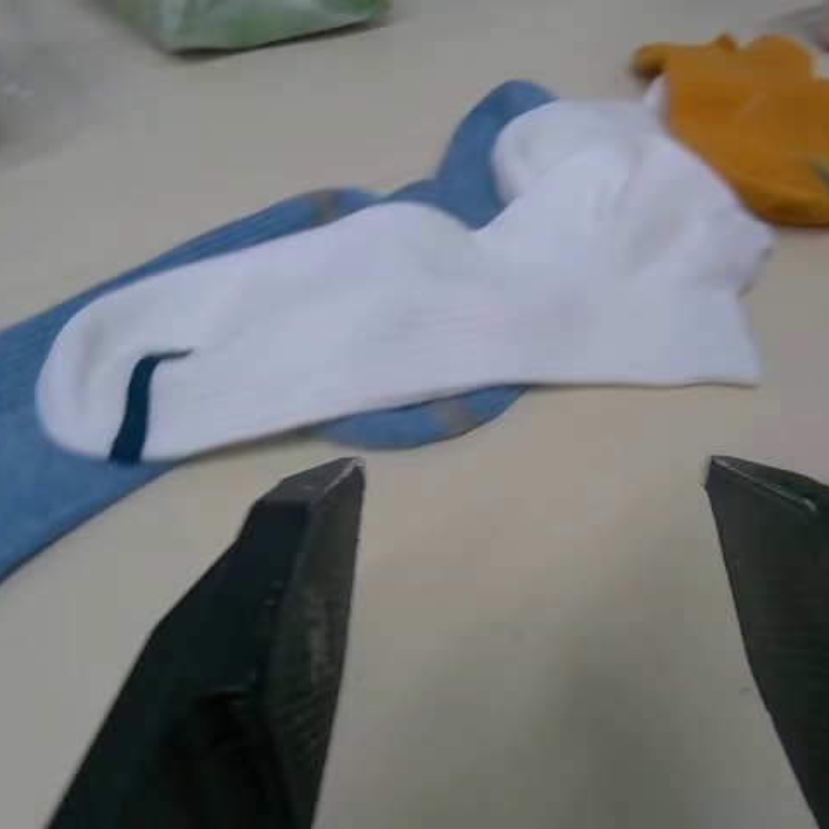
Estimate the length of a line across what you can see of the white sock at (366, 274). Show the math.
True size ≈ 21.0 cm
Edges: (79, 312), (764, 223)
Apparent size = sqrt((764 - 79)^2 + (312 - 223)^2) = 691 px
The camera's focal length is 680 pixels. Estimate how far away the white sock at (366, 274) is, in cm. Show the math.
Depth = focal length * true size / apparent size = 680 * 21.0 / 691 = 20.7 cm
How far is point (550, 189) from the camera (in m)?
0.24
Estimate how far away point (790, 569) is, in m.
0.07
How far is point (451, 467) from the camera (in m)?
0.17
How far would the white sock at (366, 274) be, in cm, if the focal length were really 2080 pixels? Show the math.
Depth = focal length * true size / apparent size = 2080 * 21.0 / 691 = 63.2 cm
